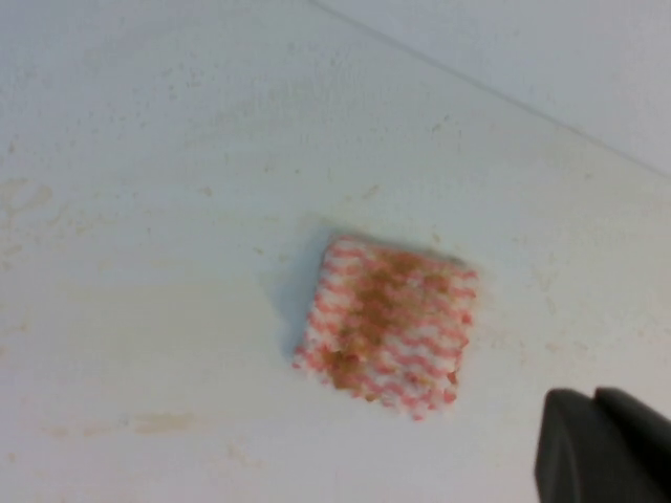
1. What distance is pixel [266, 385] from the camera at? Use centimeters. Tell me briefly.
Roughly 43.7 cm.
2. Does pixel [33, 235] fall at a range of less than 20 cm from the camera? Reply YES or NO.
NO
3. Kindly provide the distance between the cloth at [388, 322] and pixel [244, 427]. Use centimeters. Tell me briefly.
The distance is about 12.0 cm.
